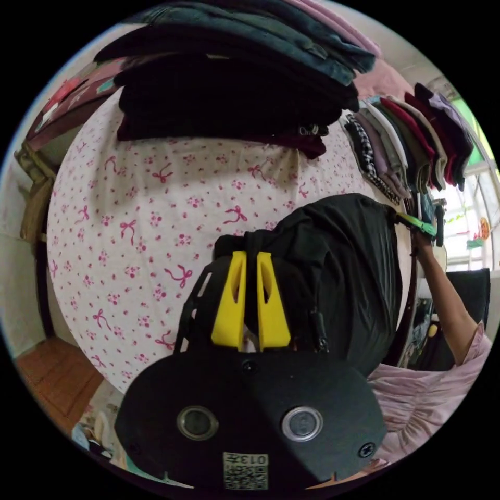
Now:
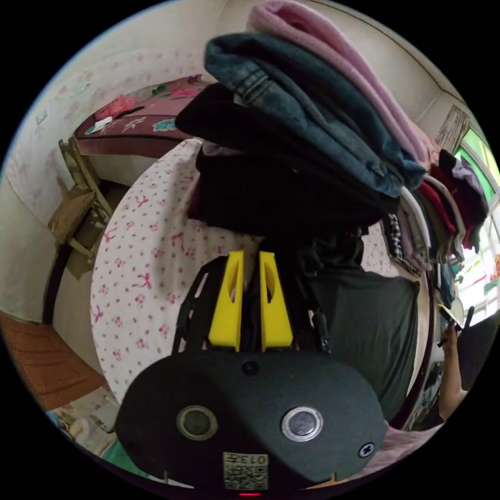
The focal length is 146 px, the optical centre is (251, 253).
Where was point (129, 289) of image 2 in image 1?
[72, 227]
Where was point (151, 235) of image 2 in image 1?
[88, 170]
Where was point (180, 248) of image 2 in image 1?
[112, 170]
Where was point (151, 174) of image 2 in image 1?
[90, 123]
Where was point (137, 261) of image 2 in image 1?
[77, 198]
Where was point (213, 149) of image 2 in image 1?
moved
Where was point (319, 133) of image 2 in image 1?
moved
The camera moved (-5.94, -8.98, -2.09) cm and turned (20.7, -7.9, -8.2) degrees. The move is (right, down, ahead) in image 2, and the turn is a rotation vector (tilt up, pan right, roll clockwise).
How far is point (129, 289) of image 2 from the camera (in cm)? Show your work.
Same point in image 1: (72, 227)
Lens distortion: too large to triangulate
Depth ≈ 19.4 cm
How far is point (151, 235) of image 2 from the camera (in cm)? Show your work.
Same point in image 1: (88, 170)
Lens distortion: too large to triangulate
Depth ≈ 23.6 cm
